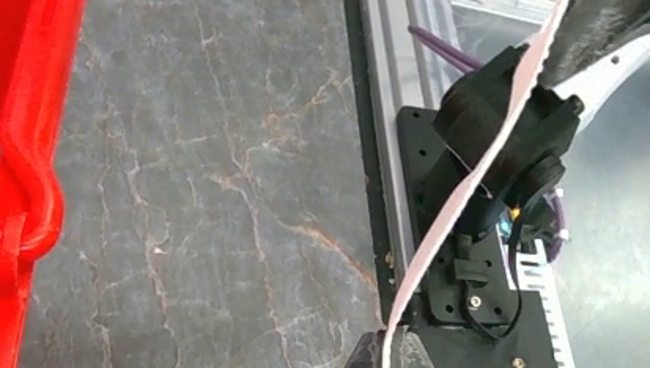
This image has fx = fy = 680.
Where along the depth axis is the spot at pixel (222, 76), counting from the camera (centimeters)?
56.0 cm or so.
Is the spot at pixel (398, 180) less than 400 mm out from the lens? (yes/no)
no
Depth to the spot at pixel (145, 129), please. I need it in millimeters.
510 mm or so.
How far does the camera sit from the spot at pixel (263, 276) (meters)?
Maybe 0.466 m.
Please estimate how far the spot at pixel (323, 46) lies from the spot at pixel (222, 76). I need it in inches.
It comes to 4.0 in.
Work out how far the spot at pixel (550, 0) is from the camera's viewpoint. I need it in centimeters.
Depth: 75.7 cm.
